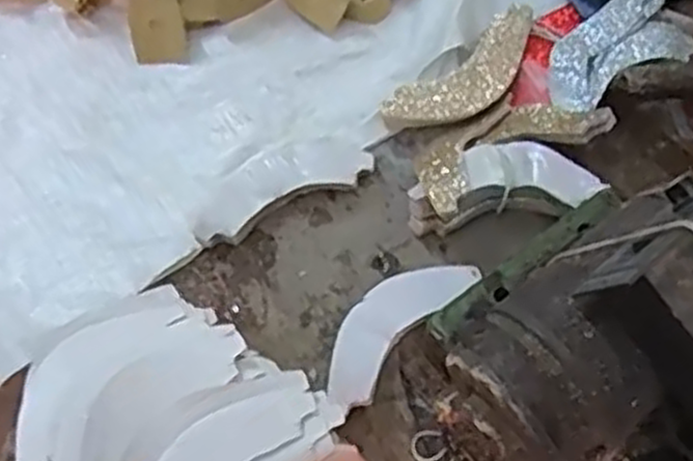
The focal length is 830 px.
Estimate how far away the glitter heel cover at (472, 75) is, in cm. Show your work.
Edge pixels: (388, 127), (533, 23)
Real size ≈ 13.2 cm
Size in the image = √((533 − 388)² + (127 − 23)²) = 178 px
Depth = focal length × real size ÷ size in the image = 830 × 13.2 ÷ 178 = 61.6 cm
